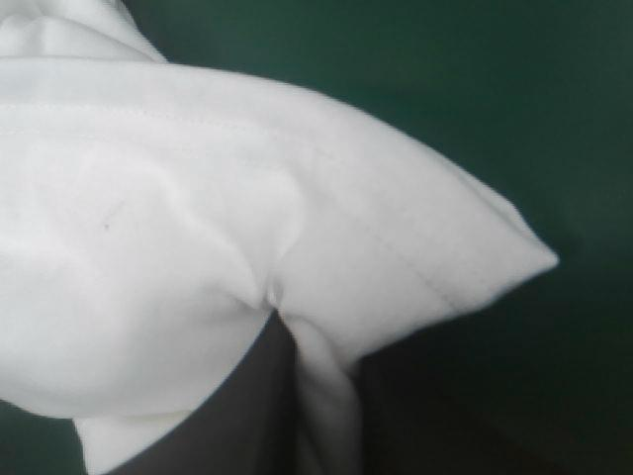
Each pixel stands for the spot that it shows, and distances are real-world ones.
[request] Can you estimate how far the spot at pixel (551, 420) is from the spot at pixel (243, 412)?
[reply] Approximately 6.4cm
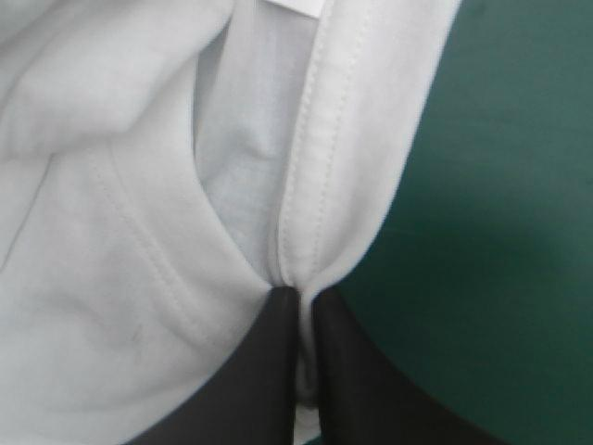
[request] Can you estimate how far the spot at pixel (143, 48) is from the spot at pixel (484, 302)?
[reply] Approximately 10.0cm
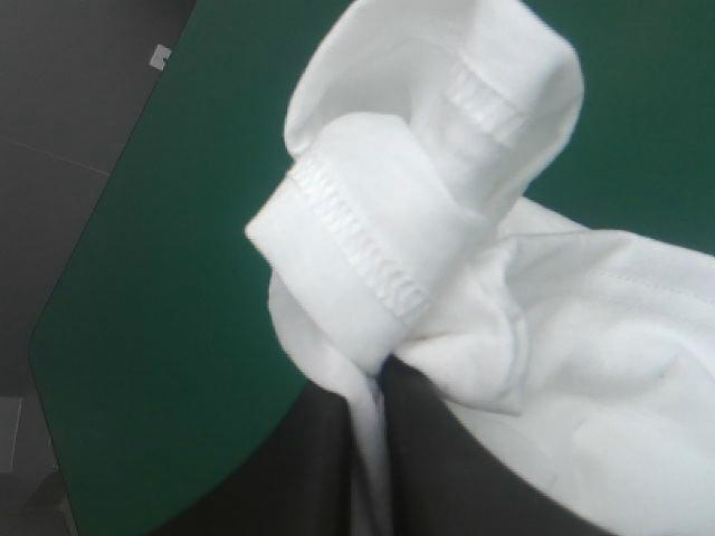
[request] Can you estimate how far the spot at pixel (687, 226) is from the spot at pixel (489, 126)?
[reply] Approximately 18.7cm
